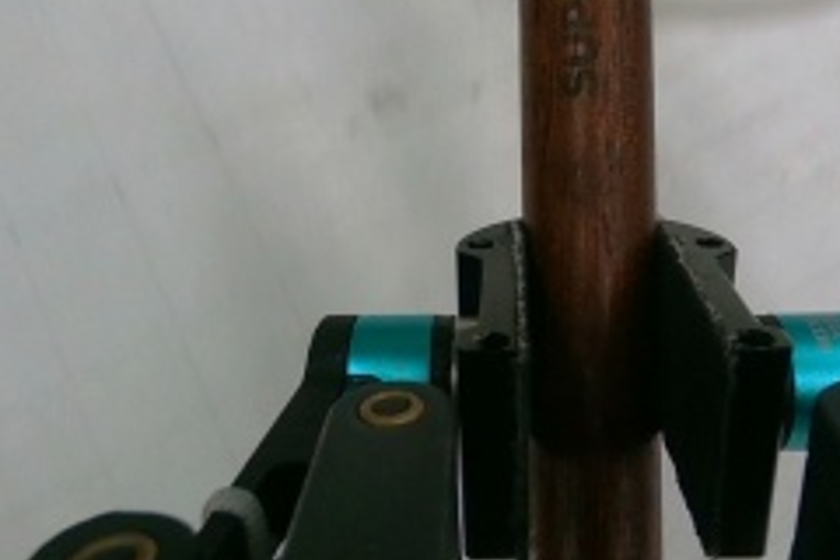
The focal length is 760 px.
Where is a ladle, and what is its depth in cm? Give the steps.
Position in the image: (593, 190)
Edge pixels: (530, 259), (649, 257)
Size in pixels = sqrt((649 - 530)^2 + (259 - 257)^2) = 119 px
Actual size ≈ 1.5 cm
Distance = focal length * actual size / size in pixels = 760 * 1.5 / 119 = 9.6 cm
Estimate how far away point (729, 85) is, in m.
0.172
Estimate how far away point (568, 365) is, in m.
0.094
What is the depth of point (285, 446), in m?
0.073
